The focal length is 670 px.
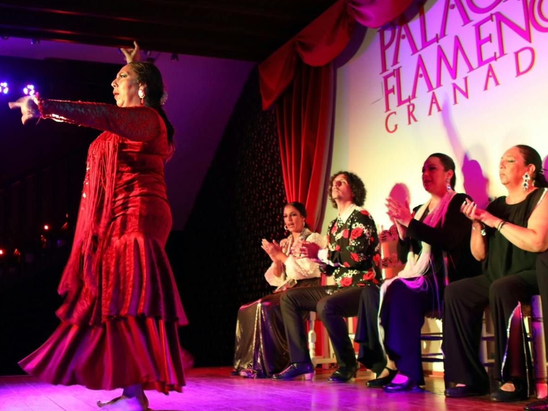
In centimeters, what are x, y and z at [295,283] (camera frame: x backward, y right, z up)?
(-489, 15, -56)

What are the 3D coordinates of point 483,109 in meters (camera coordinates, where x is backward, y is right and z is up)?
(-4.26, 1.32, 0.60)

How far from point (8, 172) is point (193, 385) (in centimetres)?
592

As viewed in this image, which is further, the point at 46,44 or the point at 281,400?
the point at 46,44

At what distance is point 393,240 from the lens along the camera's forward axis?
178 inches

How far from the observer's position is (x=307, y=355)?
4.44 m

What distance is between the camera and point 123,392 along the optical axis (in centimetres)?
267

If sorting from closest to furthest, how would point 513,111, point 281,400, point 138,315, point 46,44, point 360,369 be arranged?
point 138,315 → point 281,400 → point 513,111 → point 360,369 → point 46,44

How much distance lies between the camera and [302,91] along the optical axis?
20.1 feet

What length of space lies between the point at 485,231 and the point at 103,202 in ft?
6.19

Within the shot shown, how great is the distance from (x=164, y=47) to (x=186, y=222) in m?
3.40

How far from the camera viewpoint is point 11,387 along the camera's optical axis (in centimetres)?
410

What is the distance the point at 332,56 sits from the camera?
18.3 feet

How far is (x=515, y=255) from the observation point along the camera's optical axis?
322cm

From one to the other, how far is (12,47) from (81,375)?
18.2ft

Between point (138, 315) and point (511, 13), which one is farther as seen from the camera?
point (511, 13)

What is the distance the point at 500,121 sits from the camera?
4.12 metres

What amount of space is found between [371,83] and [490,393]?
2824mm

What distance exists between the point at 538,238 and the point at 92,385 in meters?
2.00

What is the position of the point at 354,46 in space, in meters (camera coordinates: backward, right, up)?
(-5.67, 0.68, 1.34)

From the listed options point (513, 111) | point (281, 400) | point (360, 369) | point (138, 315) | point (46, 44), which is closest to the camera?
point (138, 315)

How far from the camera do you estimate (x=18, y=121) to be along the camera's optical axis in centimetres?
898

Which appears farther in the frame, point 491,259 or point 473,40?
point 473,40
